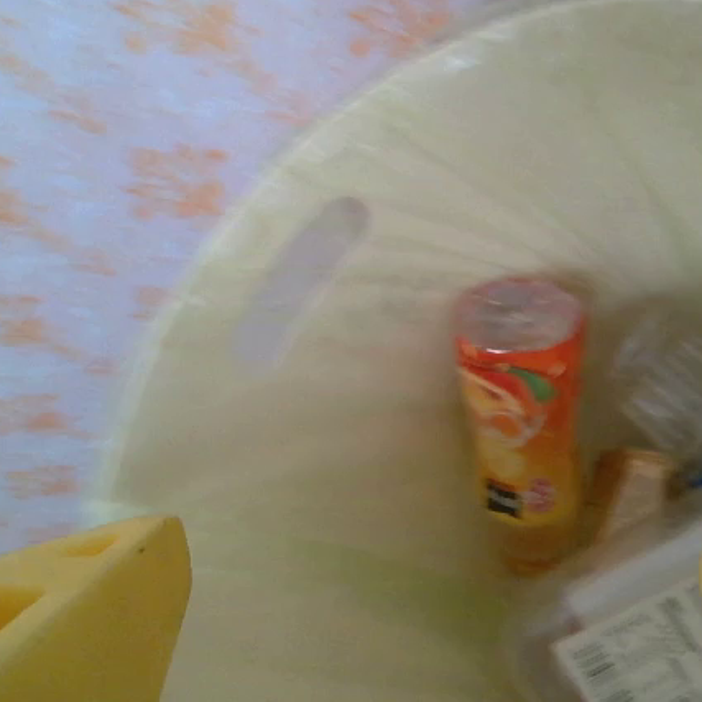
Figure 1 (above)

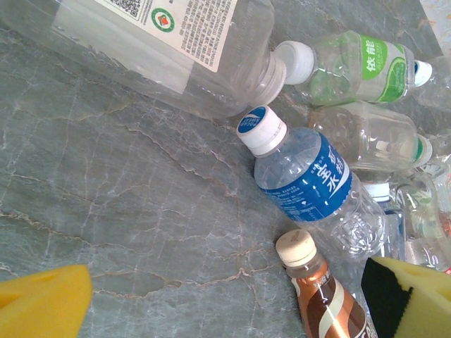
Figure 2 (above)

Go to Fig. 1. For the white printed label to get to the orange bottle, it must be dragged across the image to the left.
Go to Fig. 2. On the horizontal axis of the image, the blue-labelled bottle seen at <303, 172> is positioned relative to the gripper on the right.
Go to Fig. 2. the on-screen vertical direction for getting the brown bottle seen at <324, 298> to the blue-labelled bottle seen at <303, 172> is up
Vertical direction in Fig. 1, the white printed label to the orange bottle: up.
